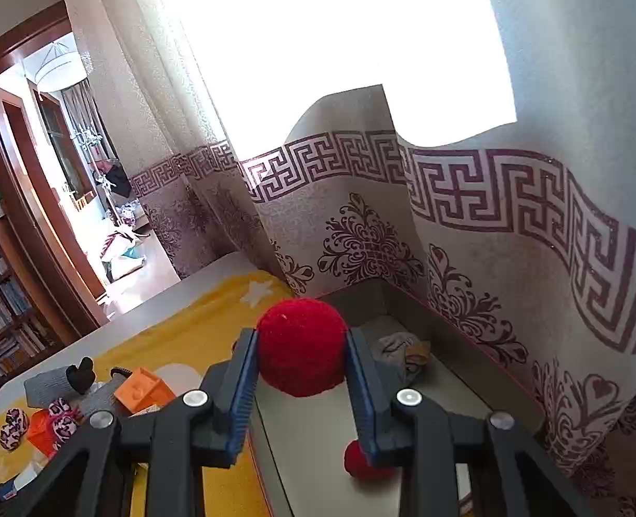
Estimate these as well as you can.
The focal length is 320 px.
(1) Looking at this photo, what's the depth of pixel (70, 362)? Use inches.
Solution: 19.2 inches
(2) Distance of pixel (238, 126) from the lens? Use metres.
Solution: 0.291 metres
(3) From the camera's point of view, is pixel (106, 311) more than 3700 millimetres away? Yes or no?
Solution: No
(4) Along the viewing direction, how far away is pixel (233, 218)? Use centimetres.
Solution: 54.2 centimetres
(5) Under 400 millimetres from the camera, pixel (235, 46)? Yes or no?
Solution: Yes
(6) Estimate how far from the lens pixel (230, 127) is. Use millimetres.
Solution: 290 millimetres
